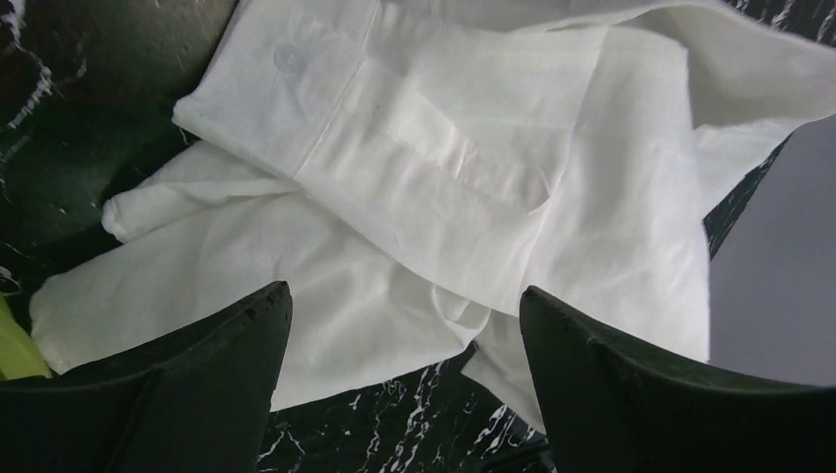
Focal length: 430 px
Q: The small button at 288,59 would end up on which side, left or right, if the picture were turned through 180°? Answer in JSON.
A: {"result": "right"}
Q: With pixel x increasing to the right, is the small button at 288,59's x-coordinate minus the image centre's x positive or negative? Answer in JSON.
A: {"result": "negative"}
